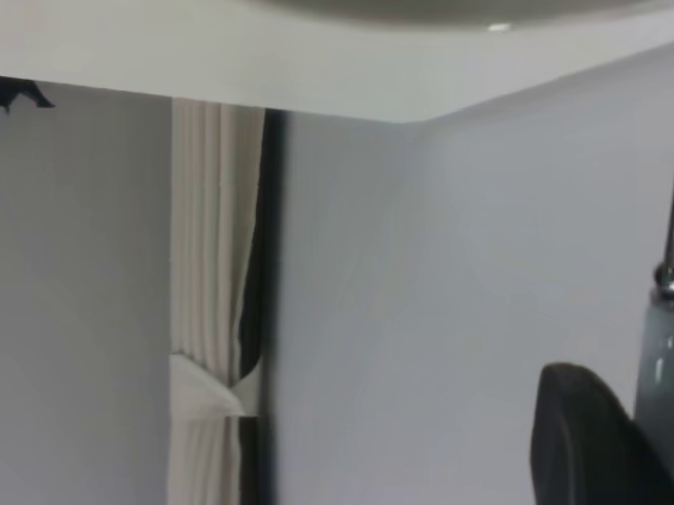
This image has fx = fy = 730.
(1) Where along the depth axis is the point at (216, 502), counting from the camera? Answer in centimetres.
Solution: The camera is 121.6 cm from the point at (216, 502).
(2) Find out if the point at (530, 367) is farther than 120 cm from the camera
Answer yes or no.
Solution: No
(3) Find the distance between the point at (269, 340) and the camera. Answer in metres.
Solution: Estimated at 1.198 m.
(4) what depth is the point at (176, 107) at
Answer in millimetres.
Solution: About 1273 mm.
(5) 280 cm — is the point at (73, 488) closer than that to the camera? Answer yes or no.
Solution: Yes
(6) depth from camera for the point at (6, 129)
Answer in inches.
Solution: Close to 56.2 in.
